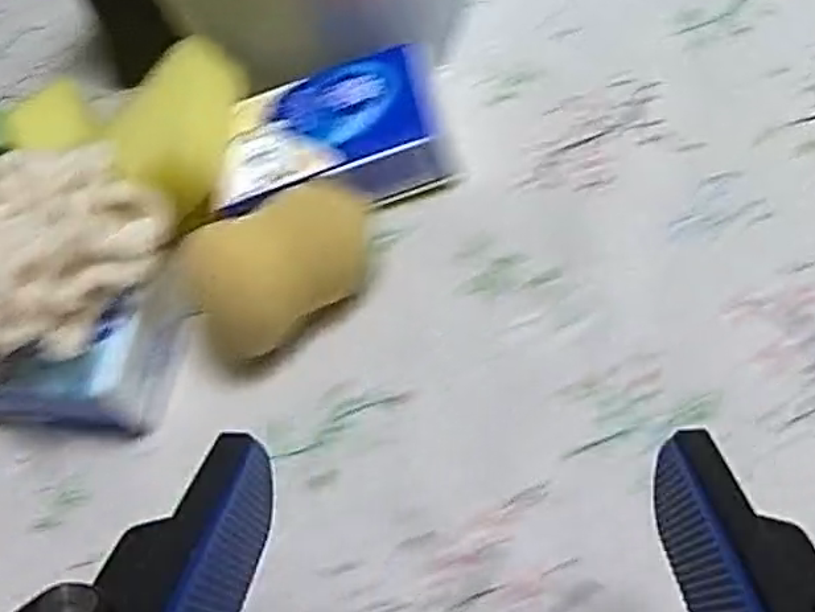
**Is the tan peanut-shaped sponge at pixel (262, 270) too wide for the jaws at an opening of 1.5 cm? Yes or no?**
Yes

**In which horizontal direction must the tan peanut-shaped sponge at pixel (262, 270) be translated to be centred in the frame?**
Right

